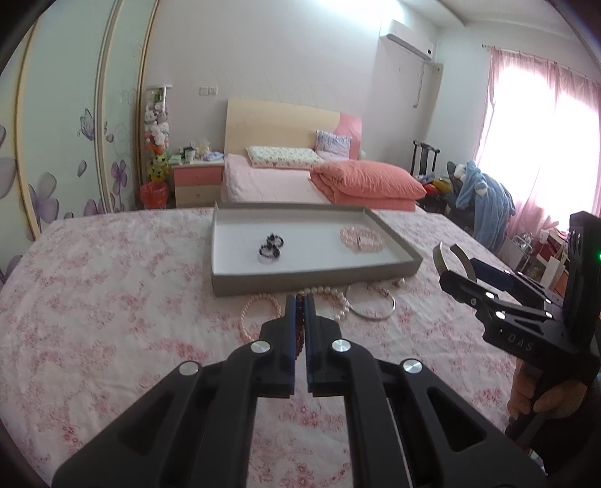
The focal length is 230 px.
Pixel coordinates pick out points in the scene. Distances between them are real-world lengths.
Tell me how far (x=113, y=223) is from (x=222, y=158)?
1.751 meters

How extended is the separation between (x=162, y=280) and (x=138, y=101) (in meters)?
2.180

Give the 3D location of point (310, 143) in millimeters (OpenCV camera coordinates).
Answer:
(109, -1055, 2232)

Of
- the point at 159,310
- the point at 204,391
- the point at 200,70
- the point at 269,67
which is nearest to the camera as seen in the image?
the point at 204,391

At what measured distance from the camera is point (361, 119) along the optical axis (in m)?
2.330

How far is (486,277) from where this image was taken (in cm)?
17.5

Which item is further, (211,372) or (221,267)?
(221,267)

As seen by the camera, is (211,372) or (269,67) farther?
(269,67)

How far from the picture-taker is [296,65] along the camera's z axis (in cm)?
178.5

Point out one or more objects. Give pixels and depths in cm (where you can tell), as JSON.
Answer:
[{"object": "thin silver bangle", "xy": [371, 316]}, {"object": "dark red bead necklace", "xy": [299, 319]}, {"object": "open silver cuff bangle", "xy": [464, 259]}, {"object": "orange quilt", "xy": [368, 183], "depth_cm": 130.9}, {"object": "pink bead bracelet", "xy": [361, 238]}, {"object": "pink pearl bracelet", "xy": [248, 312]}]

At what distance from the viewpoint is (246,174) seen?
1.617 metres

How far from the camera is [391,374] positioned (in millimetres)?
67

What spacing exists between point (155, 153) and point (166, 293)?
2.004 m

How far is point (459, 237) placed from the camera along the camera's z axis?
55.0 cm

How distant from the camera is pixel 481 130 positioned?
1.789m

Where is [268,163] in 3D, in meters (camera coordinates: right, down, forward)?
(-0.250, -0.663, 1.788)

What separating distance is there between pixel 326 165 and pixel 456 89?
239.2 centimetres

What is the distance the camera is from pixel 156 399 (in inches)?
1.91
